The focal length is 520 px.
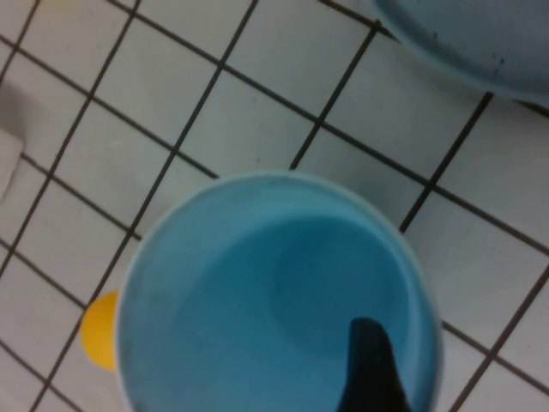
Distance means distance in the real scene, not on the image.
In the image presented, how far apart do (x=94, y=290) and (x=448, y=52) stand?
185 millimetres

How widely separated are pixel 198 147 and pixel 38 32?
0.103 m

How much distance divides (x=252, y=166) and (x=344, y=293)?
0.219 feet

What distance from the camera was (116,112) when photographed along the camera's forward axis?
0.797 feet

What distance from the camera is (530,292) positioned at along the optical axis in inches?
7.68

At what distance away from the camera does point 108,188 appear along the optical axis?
0.243 meters

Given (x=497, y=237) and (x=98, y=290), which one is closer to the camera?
(x=497, y=237)

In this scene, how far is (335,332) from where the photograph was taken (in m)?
0.206

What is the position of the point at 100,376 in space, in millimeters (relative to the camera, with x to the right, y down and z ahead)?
(-78, 77, 244)

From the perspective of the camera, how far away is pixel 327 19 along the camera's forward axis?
0.218m

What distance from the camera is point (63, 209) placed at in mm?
249

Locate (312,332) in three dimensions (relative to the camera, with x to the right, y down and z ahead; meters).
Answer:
(0.018, 0.048, 0.206)

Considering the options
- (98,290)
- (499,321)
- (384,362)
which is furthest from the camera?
(98,290)

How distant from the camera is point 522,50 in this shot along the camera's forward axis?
0.195 meters

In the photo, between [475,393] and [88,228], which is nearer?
[475,393]

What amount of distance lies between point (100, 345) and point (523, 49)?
19.1cm

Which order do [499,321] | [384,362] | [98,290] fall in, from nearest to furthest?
[384,362], [499,321], [98,290]

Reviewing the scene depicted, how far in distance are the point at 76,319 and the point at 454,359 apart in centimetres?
16.8

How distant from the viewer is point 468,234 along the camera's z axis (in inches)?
7.93

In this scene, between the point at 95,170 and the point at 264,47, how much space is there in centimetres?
9.7

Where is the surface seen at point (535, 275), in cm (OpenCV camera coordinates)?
(10.0, 2.4, 19.5)

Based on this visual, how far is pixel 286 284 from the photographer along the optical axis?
21.0 cm

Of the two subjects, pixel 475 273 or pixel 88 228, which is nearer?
pixel 475 273
